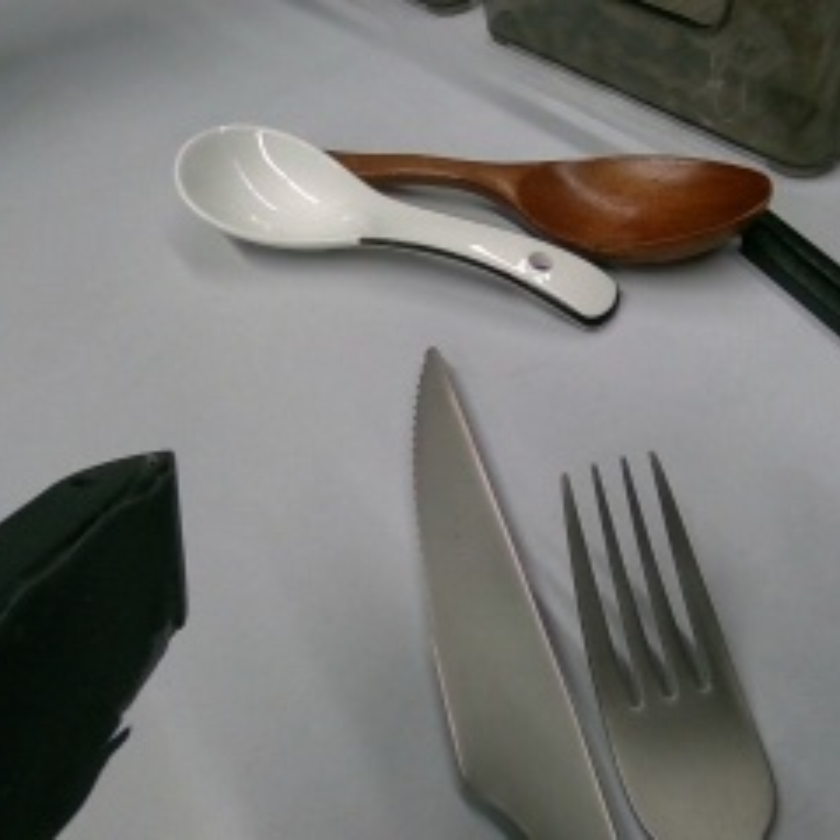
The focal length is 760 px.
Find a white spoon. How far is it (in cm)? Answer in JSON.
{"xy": [260, 183], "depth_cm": 22.3}
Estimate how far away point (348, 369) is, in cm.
18.8
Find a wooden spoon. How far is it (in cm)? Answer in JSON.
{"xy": [635, 208], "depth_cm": 19.1}
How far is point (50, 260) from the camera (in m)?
0.238
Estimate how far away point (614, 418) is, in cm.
16.7
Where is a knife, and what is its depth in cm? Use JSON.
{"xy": [512, 722], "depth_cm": 12.6}
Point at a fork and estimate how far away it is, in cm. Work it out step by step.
Position in the image: (677, 719)
Edges: (598, 679), (723, 635)
Size in the image = sqrt((723 - 598)^2 + (679 - 635)^2) = 133 px
Physical size ≈ 2.3 cm
Distance from the camera = focal length * physical size / size in the image = 760 * 2.3 / 133 = 13.1 cm
